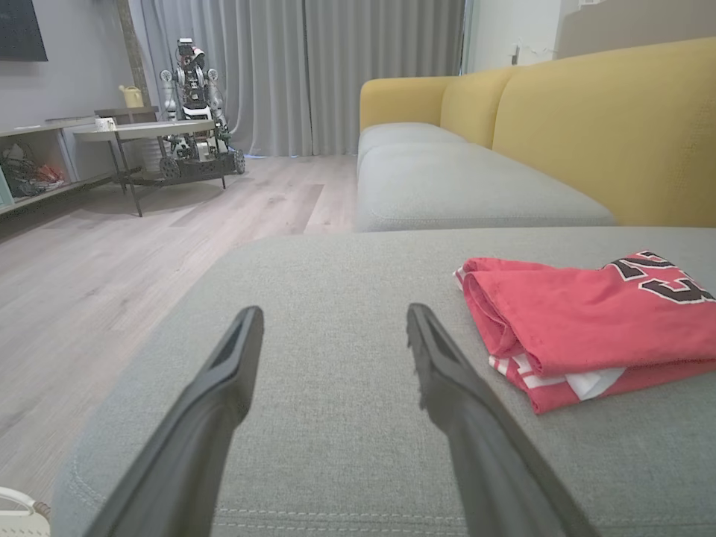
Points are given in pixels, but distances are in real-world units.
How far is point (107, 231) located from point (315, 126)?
2329mm

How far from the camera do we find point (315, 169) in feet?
9.63

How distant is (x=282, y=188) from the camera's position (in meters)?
2.42

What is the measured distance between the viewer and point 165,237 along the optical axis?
168.1cm

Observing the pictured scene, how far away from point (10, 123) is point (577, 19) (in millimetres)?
2972

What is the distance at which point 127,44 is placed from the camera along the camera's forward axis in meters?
2.75

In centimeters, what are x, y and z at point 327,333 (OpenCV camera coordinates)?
(-3.0, 6.4, 36.0)

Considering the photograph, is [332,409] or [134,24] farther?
[134,24]

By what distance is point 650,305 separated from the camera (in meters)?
0.32

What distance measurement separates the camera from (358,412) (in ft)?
0.94

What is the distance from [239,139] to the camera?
361.6cm

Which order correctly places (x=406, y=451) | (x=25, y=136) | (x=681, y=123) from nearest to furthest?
(x=406, y=451) → (x=681, y=123) → (x=25, y=136)

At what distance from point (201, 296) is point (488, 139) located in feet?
5.30

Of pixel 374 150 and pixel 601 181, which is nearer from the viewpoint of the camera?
pixel 601 181

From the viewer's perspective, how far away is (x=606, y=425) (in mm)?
273

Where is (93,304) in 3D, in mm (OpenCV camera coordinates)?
(-895, 124, 1167)

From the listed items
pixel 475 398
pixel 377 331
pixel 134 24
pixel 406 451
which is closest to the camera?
pixel 475 398

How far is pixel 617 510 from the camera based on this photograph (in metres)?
0.24

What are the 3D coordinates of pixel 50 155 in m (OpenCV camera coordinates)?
(-1.805, -0.664, 1.955)

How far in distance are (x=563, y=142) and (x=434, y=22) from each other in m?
2.76

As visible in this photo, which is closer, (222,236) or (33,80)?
(222,236)

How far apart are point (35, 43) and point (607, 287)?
9.965 ft

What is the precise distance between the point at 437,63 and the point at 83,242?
3.15 m
